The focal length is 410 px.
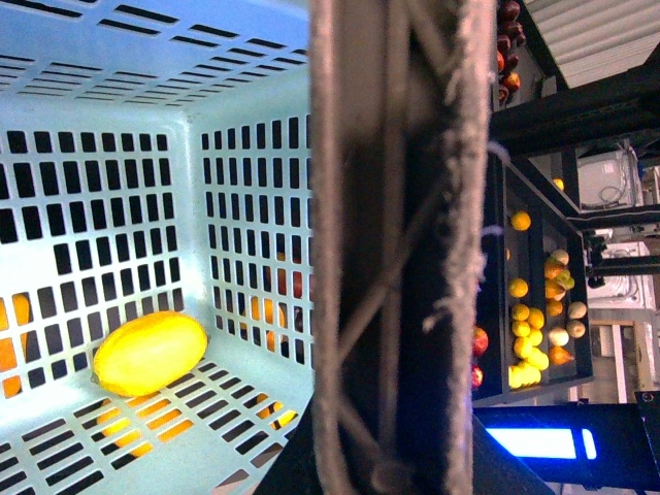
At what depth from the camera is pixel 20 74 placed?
20.4 centimetres

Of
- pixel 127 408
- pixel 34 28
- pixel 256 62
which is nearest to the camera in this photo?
pixel 34 28

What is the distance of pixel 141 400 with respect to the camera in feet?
1.008

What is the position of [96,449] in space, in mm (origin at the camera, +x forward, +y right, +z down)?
(263, -150, 127)

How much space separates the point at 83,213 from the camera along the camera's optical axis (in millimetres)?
291

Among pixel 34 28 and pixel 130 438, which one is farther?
pixel 130 438

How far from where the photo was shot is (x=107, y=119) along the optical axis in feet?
0.967

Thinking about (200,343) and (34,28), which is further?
(200,343)

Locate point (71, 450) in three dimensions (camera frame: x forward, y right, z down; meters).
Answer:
(0.267, -0.169, 0.129)

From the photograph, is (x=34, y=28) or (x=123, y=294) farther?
(x=123, y=294)

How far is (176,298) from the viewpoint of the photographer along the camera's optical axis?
0.354 metres

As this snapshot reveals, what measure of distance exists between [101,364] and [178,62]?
0.213 meters

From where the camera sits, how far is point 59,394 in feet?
0.957

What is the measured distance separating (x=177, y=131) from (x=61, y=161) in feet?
0.296

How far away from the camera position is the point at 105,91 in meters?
0.250

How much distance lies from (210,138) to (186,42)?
0.143 metres

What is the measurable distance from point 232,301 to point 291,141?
151mm

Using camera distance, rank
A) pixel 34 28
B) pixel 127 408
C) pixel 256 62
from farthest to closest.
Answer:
1. pixel 127 408
2. pixel 256 62
3. pixel 34 28

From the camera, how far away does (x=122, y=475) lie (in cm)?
24.4

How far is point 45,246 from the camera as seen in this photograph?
0.276 m

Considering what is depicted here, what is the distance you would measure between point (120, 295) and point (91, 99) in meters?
0.142

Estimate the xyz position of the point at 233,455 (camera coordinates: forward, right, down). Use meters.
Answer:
(0.262, -0.061, 0.129)

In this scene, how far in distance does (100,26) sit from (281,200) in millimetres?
157
